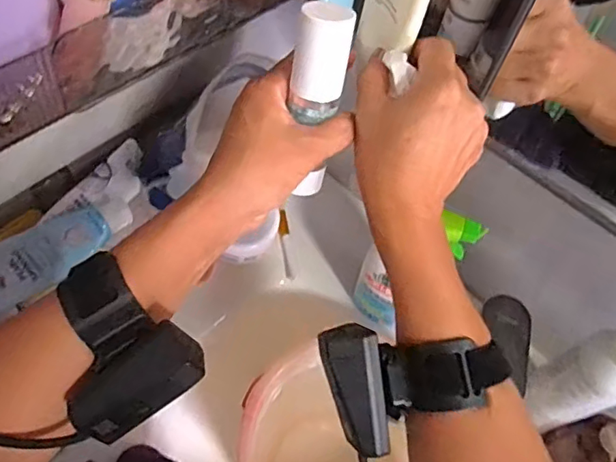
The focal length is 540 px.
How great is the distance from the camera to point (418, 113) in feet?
1.002

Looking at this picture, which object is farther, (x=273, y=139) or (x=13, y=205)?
(x=13, y=205)

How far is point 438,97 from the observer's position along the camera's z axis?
30.2 centimetres

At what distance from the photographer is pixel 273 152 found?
30.5cm

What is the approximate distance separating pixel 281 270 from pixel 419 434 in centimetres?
39.8

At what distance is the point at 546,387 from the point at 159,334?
42.1cm

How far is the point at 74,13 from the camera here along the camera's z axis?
25.4 centimetres

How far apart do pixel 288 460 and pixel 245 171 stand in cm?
48.6

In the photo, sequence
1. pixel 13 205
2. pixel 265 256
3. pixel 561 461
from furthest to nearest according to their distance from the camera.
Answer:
pixel 265 256 > pixel 561 461 > pixel 13 205

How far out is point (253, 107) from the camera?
12.40 inches

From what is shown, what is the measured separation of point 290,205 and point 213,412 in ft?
0.914

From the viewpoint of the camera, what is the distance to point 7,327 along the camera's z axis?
0.971 ft

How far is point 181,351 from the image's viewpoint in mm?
288

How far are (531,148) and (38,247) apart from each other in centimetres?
67.4

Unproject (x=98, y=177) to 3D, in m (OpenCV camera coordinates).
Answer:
(-0.195, -0.051, 0.485)

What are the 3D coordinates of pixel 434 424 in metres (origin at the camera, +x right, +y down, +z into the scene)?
(0.067, 0.103, 0.311)

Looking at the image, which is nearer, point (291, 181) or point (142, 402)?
point (142, 402)

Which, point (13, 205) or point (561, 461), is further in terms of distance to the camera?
point (561, 461)

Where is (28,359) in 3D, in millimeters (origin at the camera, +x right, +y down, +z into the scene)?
(-152, 68, 290)

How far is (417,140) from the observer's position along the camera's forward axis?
1.014 feet

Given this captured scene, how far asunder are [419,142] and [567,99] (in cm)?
18.4

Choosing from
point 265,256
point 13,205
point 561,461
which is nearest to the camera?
point 13,205

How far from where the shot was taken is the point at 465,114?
0.313m
